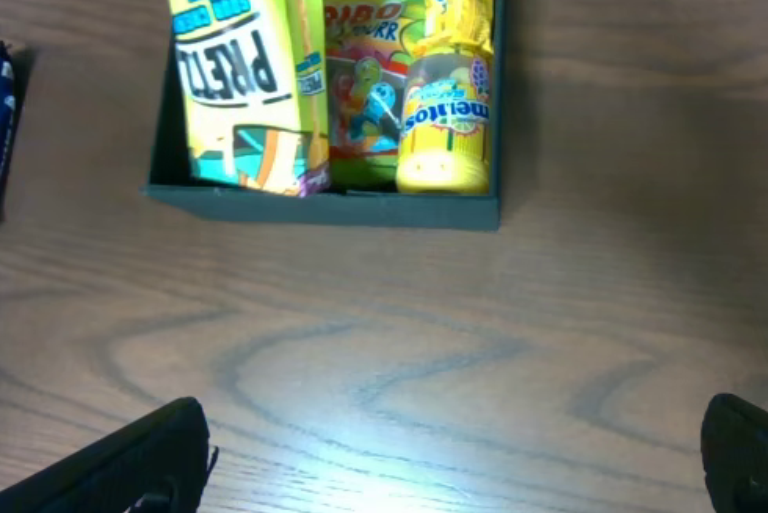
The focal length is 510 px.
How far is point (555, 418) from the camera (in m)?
0.316
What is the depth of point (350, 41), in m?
0.336
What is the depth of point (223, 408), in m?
0.335
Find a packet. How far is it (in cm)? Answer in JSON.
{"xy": [248, 11], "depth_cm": 25.2}
